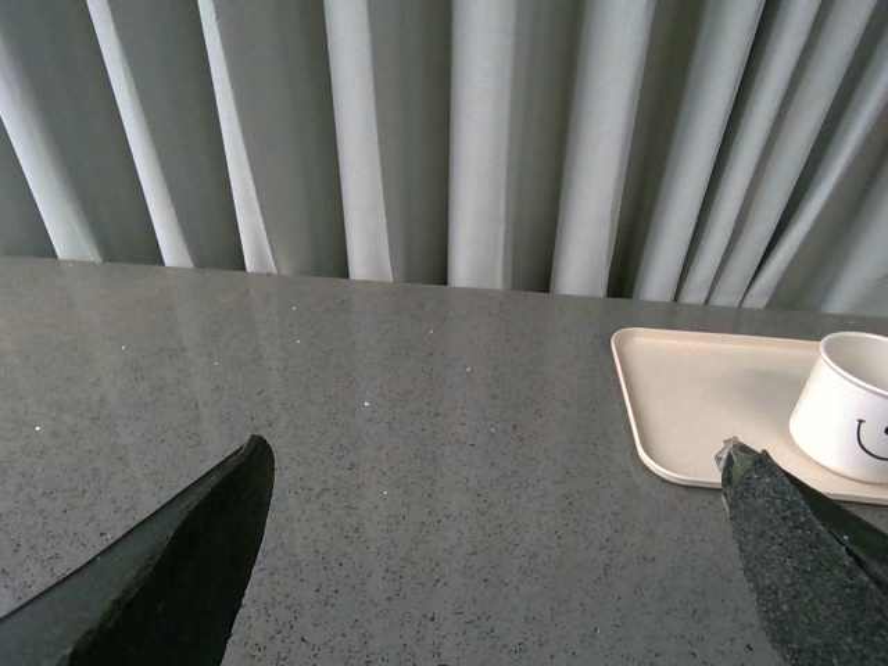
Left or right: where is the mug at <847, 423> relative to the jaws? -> right
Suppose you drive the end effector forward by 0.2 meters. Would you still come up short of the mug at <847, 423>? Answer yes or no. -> yes
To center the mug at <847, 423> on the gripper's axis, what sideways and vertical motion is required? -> right: 0.295 meters / down: 0.190 meters
